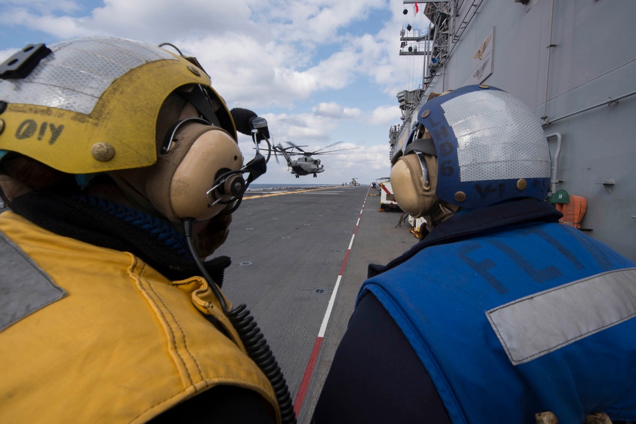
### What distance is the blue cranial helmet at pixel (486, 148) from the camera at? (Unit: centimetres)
53.4

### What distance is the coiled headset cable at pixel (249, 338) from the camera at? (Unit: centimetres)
46.4

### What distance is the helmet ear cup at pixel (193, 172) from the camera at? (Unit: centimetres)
43.4

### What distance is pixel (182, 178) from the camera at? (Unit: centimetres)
43.2

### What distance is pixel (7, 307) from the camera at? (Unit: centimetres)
30.4

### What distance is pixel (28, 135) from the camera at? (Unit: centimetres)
38.1

